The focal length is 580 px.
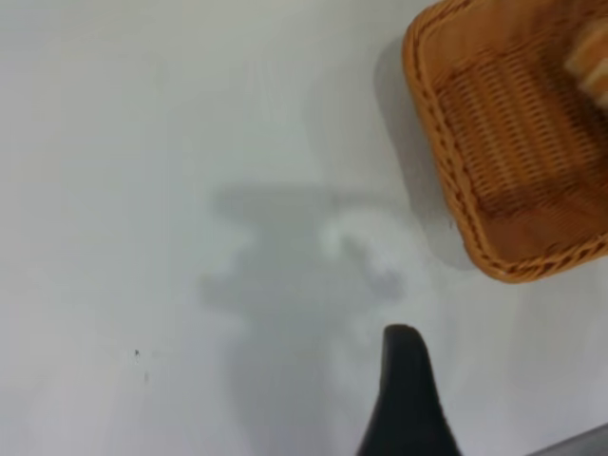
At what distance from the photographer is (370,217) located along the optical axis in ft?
1.598

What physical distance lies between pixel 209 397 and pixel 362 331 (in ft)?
0.461

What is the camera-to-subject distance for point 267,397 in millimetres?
493

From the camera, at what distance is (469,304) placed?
49.1cm

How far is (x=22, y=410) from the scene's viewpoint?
0.491 metres

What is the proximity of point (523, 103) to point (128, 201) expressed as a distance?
13.07 inches

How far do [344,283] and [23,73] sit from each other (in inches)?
12.41

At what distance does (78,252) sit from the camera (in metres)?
0.486

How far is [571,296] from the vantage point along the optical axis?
1.615 ft

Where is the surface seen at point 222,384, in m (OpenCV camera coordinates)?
(-0.074, 0.126, 0.492)

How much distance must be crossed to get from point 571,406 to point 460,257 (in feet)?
0.514

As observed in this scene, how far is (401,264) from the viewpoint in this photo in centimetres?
48.9

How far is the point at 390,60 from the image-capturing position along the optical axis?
481mm

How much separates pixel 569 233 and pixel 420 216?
11.4 centimetres

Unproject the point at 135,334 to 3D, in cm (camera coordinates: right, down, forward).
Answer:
(-14.6, 8.4, 48.9)

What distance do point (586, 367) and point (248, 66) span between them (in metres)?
0.379

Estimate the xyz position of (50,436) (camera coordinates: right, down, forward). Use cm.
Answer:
(-21.7, 16.9, 49.2)

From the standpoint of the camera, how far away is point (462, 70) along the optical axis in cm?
46.9
